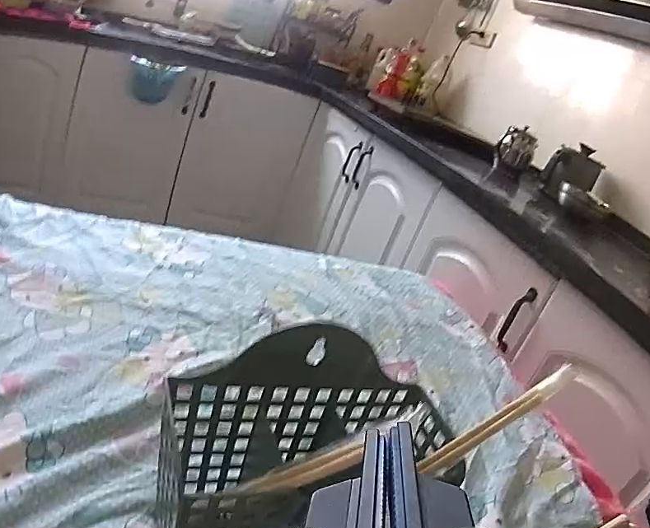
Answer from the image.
The estimated depth of the spot at pixel <180, 109> from the camera is 5.2 ft.
Seen from the camera, the light green cartoon-print cloth located at <9, 378> lies at a depth of 1.2 ft.
The picture puts the spot at pixel <198, 504> at a depth of 0.7 ft.
From the camera's viewpoint, the farther of the spot at pixel <122, 426> and the spot at pixel <413, 27> is the spot at pixel <413, 27>.
